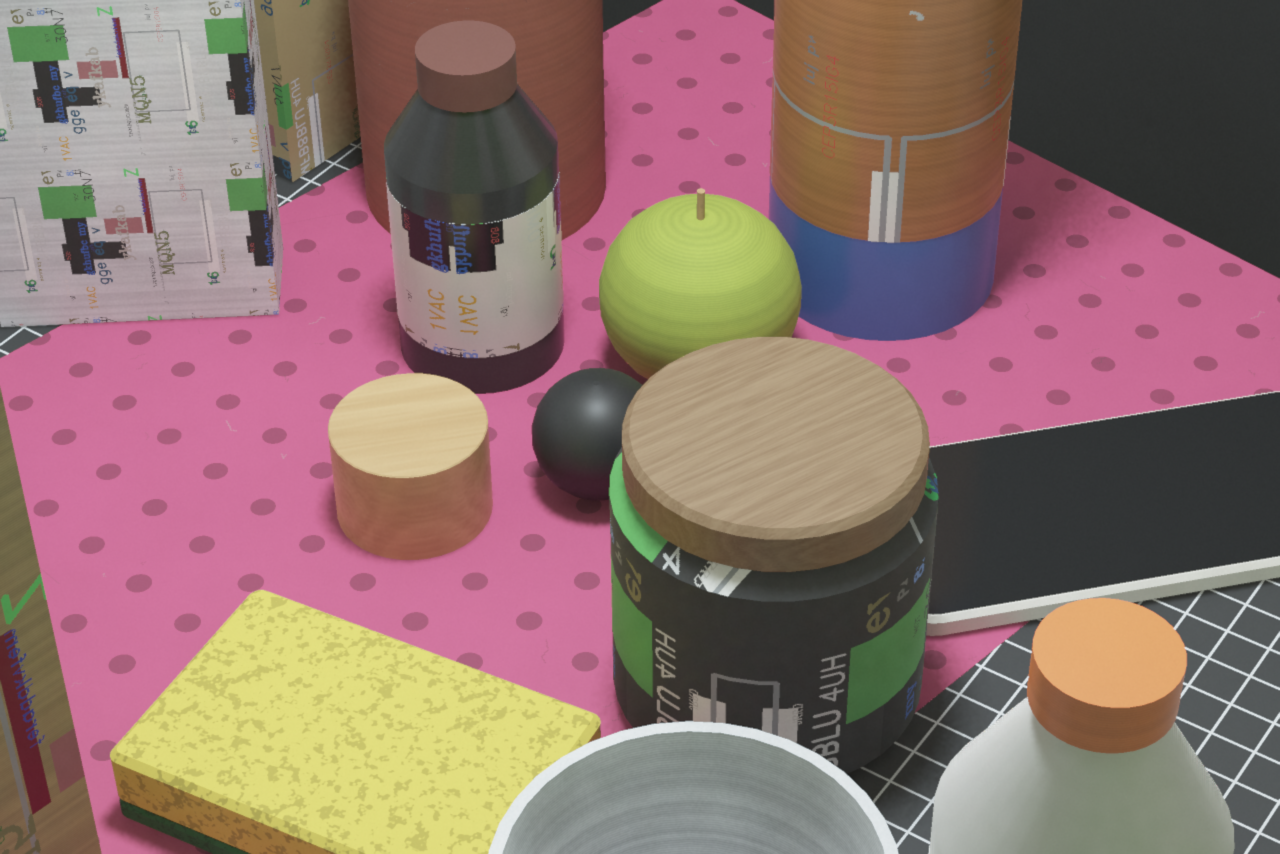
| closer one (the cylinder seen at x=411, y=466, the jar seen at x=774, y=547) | the jar |
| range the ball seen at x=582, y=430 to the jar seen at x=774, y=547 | 13.5 cm |
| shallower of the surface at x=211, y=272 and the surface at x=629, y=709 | the surface at x=629, y=709 |
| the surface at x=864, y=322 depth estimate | 85.0 cm |
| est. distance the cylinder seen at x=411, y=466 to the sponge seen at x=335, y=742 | 10.0 cm |
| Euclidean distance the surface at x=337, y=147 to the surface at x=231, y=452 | 16.2 cm |
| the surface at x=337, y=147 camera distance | 93.5 cm |
